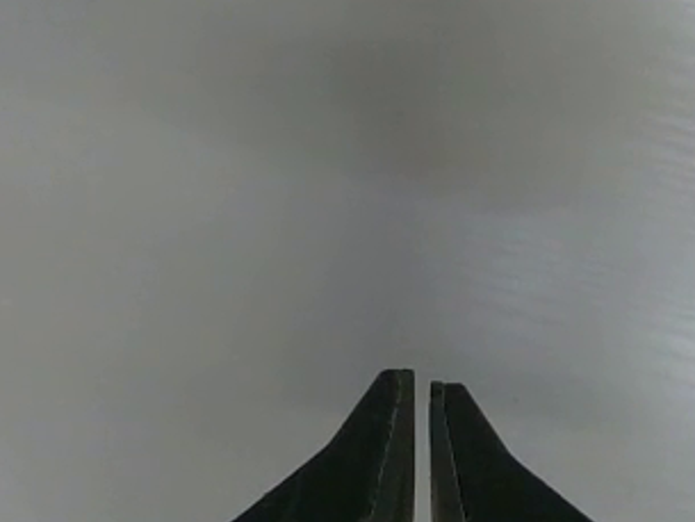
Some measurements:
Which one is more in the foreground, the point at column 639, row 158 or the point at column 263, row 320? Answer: Closer: the point at column 639, row 158
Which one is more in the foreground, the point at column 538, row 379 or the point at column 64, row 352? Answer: Closer: the point at column 538, row 379
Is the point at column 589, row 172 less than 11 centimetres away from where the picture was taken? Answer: No.
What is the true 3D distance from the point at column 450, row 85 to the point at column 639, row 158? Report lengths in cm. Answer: 4 centimetres
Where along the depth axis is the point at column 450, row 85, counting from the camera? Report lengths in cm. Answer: I'd estimate 17 centimetres.
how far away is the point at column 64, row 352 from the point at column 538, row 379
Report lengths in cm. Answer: Estimated: 11 centimetres.
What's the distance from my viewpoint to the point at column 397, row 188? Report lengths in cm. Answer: Looks like 18 centimetres.
